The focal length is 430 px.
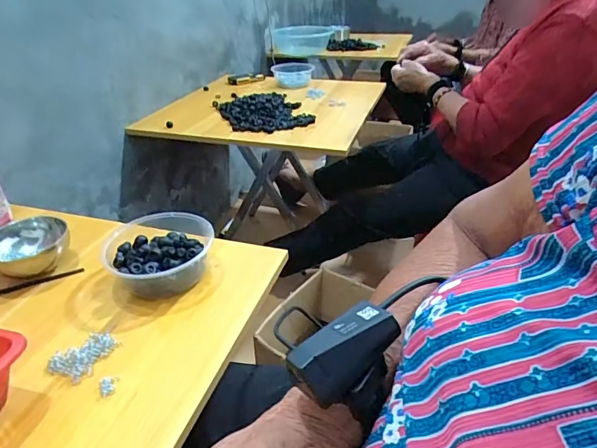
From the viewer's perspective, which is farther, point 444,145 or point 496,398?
point 444,145

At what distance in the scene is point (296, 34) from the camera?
1.777 m

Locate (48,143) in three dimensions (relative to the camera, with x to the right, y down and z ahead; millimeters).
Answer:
(-545, -176, 927)

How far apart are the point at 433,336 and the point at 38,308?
51.5cm

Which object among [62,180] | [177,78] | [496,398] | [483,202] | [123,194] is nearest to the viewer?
[496,398]

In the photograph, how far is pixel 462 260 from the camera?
1.027 ft

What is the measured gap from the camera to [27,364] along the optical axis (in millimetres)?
464

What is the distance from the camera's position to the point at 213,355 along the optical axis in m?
0.479

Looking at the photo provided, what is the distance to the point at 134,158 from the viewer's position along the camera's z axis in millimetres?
1145

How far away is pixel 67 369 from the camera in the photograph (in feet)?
1.492

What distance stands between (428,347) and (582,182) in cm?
11.7

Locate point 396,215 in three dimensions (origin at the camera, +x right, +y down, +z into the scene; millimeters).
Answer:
(262, -23, 1137)

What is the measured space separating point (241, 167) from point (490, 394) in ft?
5.003

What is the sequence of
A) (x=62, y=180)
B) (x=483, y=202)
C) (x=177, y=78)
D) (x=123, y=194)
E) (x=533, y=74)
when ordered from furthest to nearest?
(x=177, y=78) → (x=123, y=194) → (x=62, y=180) → (x=533, y=74) → (x=483, y=202)

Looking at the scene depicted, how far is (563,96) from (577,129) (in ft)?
2.472

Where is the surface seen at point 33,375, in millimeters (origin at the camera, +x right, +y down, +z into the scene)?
(-283, 162, 454)

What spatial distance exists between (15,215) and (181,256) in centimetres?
38.5

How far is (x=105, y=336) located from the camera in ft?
1.615

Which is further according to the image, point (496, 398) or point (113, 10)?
point (113, 10)

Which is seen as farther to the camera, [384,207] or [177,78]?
[177,78]

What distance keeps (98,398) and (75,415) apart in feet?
0.079

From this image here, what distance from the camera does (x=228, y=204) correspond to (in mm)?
1731

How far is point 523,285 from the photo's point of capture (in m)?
0.203
